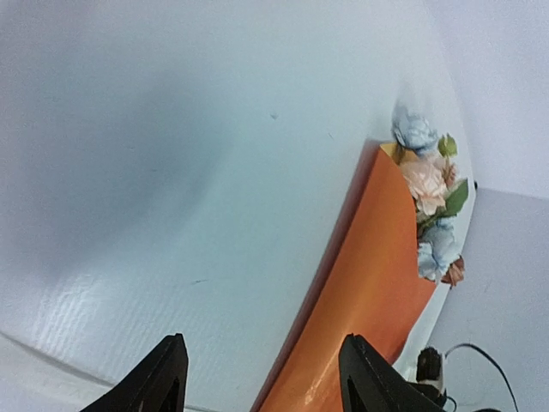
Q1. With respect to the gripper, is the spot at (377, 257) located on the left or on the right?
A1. Right.

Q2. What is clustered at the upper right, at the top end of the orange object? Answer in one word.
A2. Flowers

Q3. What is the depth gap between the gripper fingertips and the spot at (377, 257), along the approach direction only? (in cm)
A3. The spot at (377, 257) is 12.9 cm ahead.

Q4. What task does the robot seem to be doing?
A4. Reaching toward an orange object

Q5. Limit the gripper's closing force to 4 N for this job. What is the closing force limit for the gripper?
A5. The closing force limit is 4 N.

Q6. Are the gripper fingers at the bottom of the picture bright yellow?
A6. No, the gripper fingers are black.

